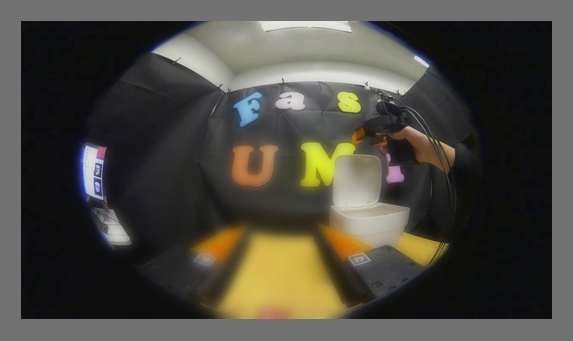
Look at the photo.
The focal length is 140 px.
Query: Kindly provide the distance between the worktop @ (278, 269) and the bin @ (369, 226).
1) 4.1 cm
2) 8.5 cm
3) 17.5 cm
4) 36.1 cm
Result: 4
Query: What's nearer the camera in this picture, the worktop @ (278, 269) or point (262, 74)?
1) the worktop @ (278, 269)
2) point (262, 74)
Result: 1
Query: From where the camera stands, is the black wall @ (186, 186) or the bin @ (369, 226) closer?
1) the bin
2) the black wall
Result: 1
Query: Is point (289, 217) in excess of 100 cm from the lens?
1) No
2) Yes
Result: 1
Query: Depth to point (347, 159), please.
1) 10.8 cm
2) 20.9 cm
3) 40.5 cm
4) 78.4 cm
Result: 3
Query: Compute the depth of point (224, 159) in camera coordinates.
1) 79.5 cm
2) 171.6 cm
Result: 1
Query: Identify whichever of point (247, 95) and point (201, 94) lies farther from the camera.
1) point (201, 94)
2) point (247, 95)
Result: 2
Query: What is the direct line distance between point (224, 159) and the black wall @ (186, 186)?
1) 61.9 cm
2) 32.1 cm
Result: 2
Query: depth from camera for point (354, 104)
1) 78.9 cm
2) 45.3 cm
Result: 1
